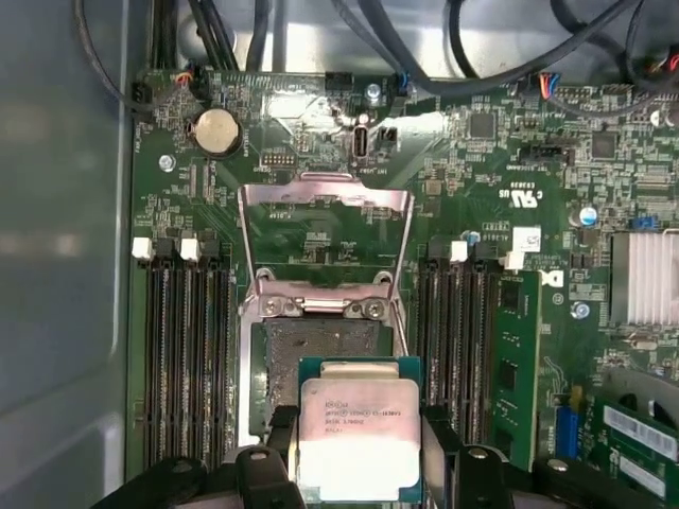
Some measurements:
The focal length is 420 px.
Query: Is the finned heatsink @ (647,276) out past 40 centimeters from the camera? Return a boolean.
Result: False
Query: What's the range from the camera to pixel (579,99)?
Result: About 19.7 centimeters.
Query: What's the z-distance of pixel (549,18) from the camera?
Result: Roughly 21.0 centimeters.
